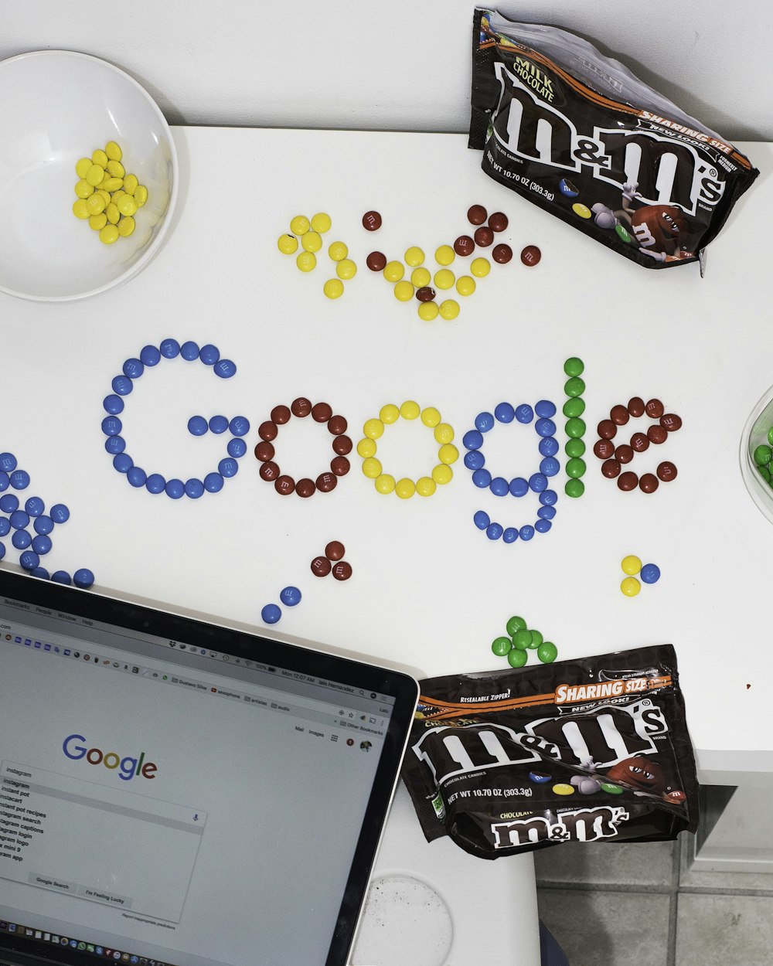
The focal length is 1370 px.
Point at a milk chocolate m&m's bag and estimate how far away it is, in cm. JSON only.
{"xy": [553, 754], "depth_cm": 88.2}
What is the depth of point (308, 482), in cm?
92.0
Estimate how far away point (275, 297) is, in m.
0.952
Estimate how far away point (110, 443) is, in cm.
92.8
